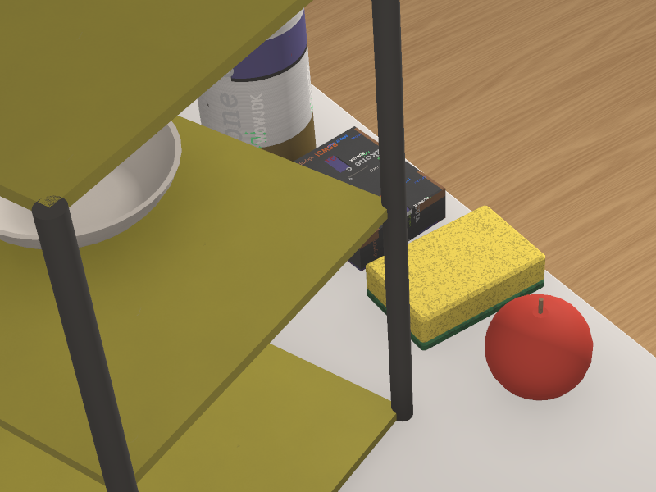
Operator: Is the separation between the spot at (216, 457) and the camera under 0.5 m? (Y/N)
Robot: N
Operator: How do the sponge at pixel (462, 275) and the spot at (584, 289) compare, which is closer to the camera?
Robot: the sponge at pixel (462, 275)
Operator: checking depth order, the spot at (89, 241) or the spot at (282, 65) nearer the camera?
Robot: the spot at (89, 241)
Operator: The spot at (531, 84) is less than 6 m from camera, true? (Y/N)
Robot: Y
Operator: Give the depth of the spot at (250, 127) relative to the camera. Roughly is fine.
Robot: 0.94 m
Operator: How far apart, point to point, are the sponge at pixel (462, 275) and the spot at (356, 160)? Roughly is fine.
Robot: 0.13 m
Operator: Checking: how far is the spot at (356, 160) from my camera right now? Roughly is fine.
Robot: 0.95 m
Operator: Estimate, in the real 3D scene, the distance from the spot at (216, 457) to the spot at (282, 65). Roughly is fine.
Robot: 0.26 m
